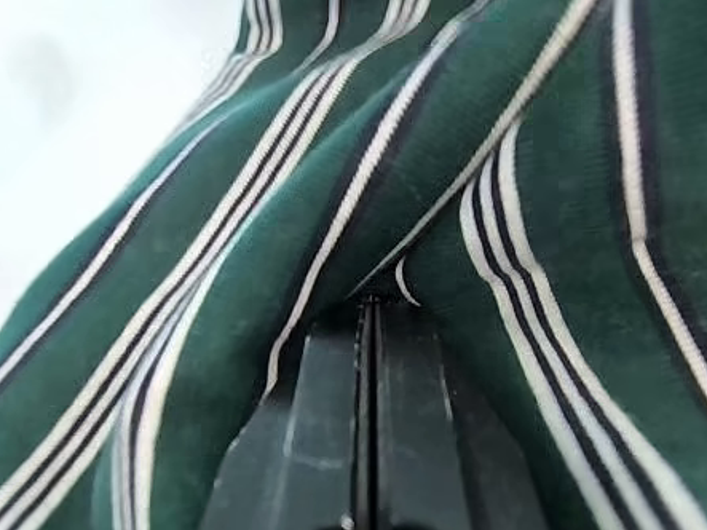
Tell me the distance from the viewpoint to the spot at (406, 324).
7.9 cm

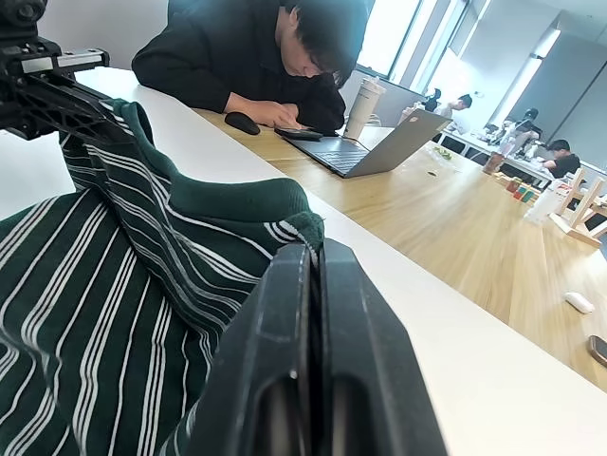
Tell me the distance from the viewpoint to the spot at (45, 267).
21.0 cm

